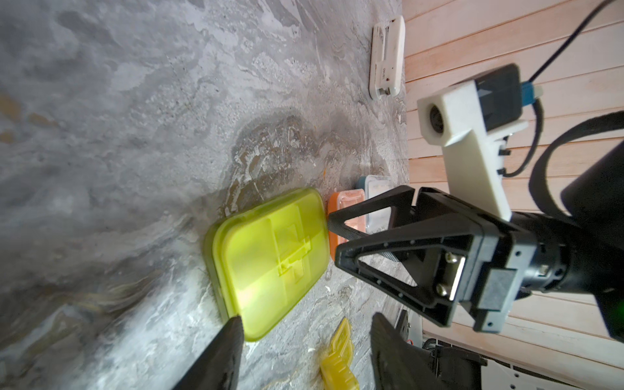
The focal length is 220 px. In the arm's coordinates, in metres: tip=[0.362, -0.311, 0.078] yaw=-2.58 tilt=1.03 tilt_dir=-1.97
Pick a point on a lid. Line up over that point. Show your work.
Lid: pixel (269, 244)
Going straight down, the gripper lands at: (248, 301)
Offset right in the image ~ 0.015 m
Offset up in the image ~ 0.027 m
Image right, in the arm's axes = (cos(yaw), sin(yaw)) = (cos(-2.58), sin(-2.58)) = (-0.846, -0.533)
Image up, in the arm's axes = (-sin(yaw), cos(yaw)) = (0.533, -0.846)
Move = offset right * image right + offset up * image up = 0.015 * (-0.846, -0.533) + 0.027 * (0.533, -0.846) = (0.002, -0.031) m
Goal = tip + move = (0.362, -0.311) + (0.002, -0.031) = (0.364, -0.342) m
Distance to move = sqrt(0.002**2 + (-0.031)**2) = 0.031 m
Lined up to begin with (within 0.02 m)? 0.031 >= 0.02, so no
